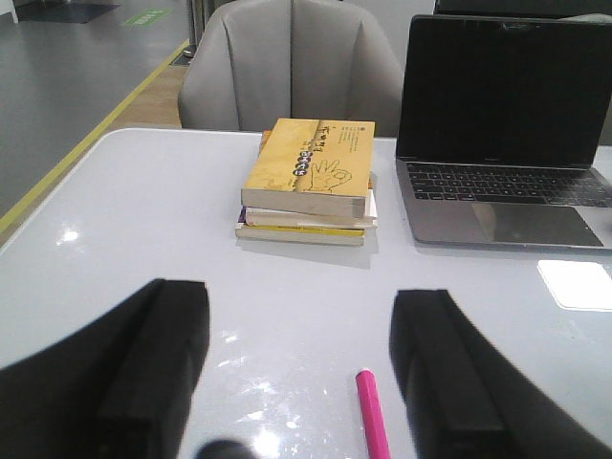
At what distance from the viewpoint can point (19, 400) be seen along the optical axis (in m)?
0.065

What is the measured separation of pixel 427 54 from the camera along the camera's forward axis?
0.666 m

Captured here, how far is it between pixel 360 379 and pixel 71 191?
0.474 meters

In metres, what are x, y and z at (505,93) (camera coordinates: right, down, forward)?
(0.288, -0.167, 0.685)

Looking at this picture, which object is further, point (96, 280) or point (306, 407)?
point (96, 280)

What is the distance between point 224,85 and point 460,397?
984mm

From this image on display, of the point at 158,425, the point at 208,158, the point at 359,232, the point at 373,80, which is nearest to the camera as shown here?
the point at 158,425

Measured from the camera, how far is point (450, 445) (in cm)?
7.0

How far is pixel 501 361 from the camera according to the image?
0.083 m

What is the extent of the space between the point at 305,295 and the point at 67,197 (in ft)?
1.190

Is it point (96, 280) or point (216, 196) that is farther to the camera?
point (216, 196)

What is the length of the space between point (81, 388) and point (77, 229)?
0.558 m

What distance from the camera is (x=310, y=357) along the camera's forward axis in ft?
1.387

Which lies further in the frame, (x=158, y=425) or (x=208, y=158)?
(x=208, y=158)

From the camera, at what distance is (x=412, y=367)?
9.2 cm

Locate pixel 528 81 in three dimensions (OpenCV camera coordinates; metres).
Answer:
(0.317, -0.181, 0.678)

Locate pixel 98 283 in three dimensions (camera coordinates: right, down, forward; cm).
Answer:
(-21.8, 7.9, 49.5)

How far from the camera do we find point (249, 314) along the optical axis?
46.4cm

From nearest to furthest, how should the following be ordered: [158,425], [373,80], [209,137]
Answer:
1. [158,425]
2. [209,137]
3. [373,80]

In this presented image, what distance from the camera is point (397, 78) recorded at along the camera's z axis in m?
0.961

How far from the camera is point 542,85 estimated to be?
0.679 m

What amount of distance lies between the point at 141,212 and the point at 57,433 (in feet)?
1.871

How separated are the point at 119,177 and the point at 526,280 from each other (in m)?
0.549
